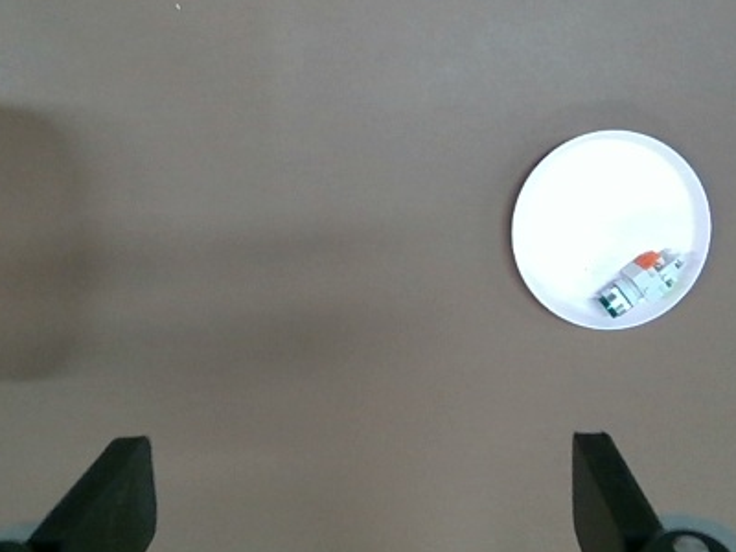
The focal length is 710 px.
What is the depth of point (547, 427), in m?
0.683
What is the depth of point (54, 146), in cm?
64.9
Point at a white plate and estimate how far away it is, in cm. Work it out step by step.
Position in the image: (613, 195)
Edge pixels: (512, 230), (711, 230)
Apparent span = 711 − 512 = 199 px
Physical span ≈ 18.5 cm
Depth = focal length × physical span ÷ apparent span = 710 × 18.5 ÷ 199 = 66.0 cm
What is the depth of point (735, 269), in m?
0.674
